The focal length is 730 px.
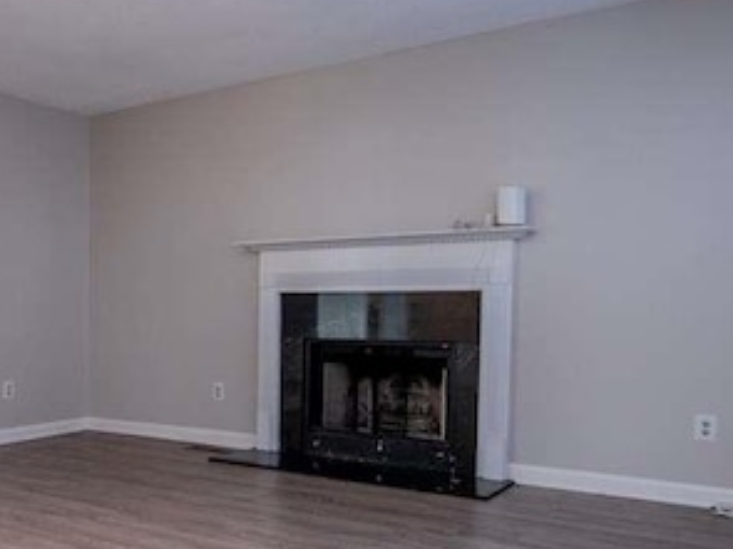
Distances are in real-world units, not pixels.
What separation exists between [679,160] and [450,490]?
1.91 metres

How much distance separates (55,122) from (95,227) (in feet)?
2.67

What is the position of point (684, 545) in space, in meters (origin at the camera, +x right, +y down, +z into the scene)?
(1.20, 1.06, 2.98)

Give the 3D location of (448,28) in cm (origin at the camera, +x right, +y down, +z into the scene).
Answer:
(40, -129, 413)

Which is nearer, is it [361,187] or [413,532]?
[413,532]

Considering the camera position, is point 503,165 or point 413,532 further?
point 503,165

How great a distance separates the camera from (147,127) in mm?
5276

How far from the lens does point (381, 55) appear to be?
14.7 ft

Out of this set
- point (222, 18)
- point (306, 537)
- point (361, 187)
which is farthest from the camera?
point (361, 187)

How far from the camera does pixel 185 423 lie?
16.2 feet

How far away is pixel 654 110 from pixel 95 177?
3797mm

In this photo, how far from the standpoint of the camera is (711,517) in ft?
11.2

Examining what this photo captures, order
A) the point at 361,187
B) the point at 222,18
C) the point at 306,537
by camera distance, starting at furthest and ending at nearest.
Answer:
the point at 361,187, the point at 222,18, the point at 306,537

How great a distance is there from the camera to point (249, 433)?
186 inches

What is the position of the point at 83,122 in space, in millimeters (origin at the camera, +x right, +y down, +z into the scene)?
(-2203, -1168, 5466)

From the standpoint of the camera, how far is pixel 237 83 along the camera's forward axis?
491 cm

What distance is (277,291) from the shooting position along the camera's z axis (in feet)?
15.0

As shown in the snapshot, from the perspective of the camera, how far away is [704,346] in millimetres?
3676

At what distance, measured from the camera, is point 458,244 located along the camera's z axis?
13.5ft

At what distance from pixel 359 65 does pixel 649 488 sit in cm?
282

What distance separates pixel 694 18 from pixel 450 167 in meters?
1.29

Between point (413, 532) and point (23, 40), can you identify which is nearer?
point (413, 532)

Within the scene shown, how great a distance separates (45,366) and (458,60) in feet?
11.3
